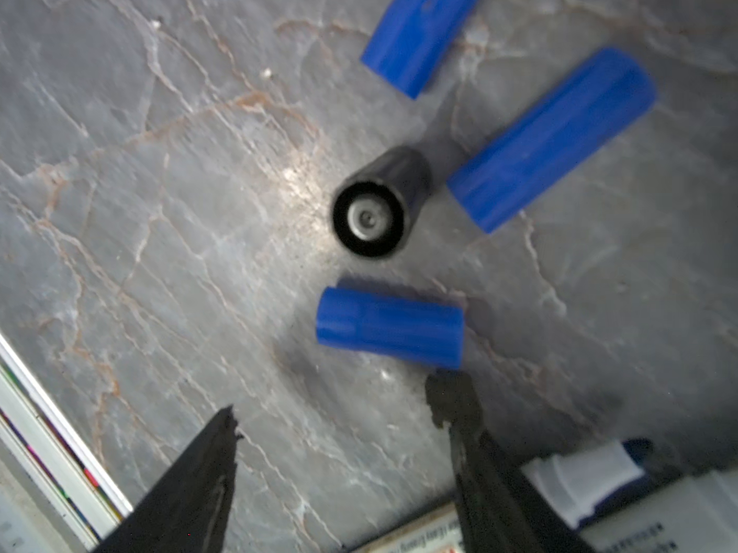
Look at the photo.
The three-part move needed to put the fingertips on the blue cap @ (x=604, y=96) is 44 mm to the right, 79 mm up and 1 mm back.
